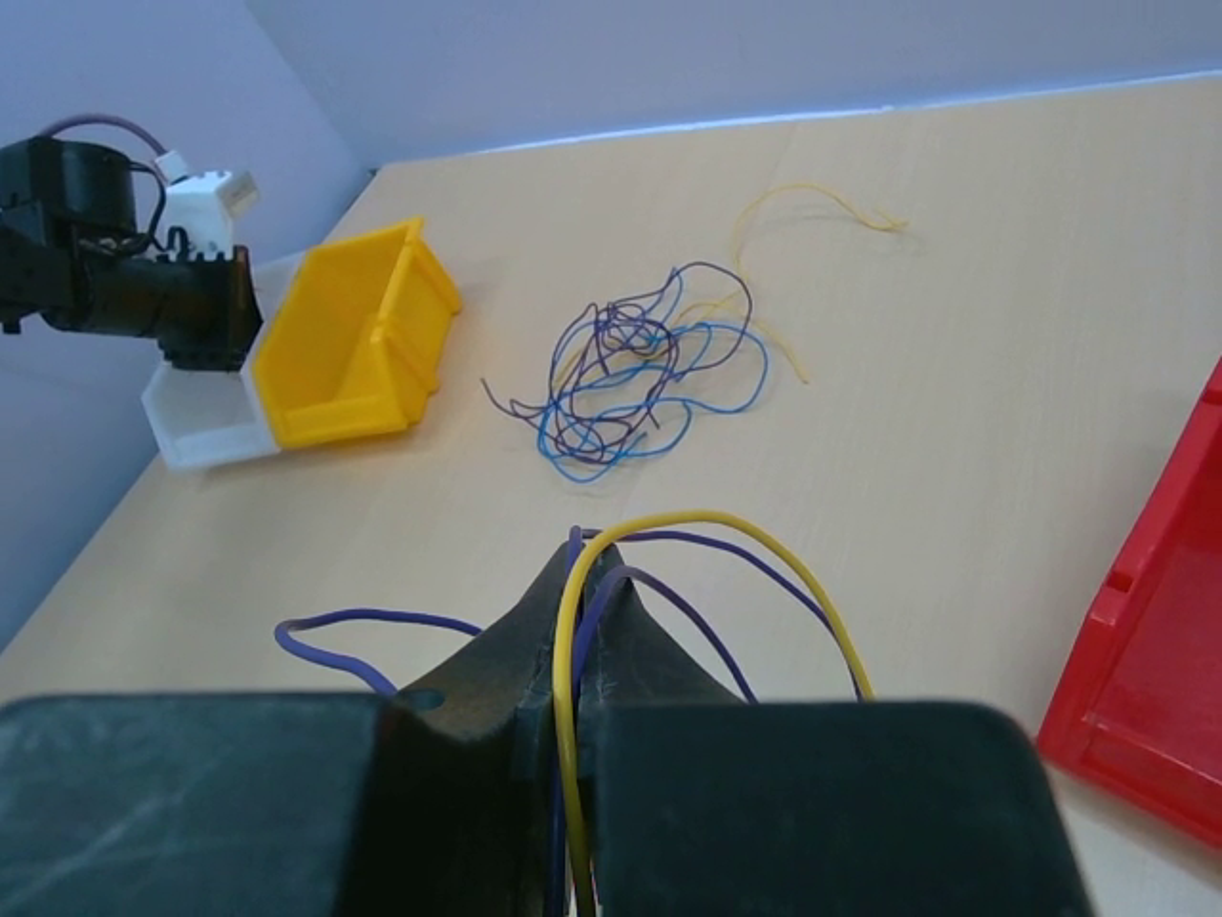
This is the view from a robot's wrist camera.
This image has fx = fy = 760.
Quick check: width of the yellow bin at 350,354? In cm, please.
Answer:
About 16.6 centimetres across.
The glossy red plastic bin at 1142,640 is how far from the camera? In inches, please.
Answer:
It's about 12.3 inches away.
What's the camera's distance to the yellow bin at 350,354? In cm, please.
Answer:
It's roughly 66.0 centimetres from the lens.
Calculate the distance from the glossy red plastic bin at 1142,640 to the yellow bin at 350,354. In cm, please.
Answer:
Estimated: 59.6 centimetres.
